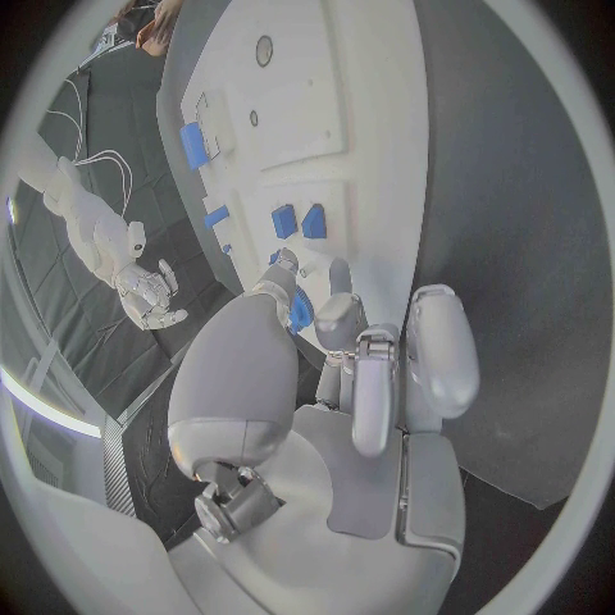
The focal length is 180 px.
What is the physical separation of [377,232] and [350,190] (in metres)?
0.031

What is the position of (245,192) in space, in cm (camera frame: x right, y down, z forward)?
(-8.6, -12.3, 20.2)

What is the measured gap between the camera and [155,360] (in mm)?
919

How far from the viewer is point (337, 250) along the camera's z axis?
14.1 centimetres

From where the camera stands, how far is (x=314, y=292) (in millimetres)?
210

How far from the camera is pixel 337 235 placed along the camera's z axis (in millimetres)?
134

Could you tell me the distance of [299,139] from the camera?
0.356 feet

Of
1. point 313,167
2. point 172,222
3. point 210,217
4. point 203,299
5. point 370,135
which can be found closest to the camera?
point 370,135

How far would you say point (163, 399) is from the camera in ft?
2.750

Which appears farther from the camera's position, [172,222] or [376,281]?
[172,222]

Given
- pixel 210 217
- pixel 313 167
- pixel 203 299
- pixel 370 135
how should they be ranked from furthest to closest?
pixel 203 299, pixel 210 217, pixel 313 167, pixel 370 135

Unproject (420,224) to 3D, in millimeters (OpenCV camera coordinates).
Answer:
(69, -42, 92)

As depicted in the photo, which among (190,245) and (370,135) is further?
(190,245)

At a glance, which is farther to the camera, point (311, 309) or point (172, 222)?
point (172, 222)

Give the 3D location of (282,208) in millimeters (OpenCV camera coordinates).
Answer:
(-26, -75, 150)

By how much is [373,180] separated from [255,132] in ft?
0.398

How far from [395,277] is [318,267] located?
8.1 cm

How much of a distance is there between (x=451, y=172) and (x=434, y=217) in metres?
0.024

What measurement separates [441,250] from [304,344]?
0.273 metres

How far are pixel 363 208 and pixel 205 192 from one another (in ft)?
1.240

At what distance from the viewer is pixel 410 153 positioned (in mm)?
74

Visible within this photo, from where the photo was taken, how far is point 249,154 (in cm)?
15.8

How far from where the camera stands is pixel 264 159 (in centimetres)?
14.2
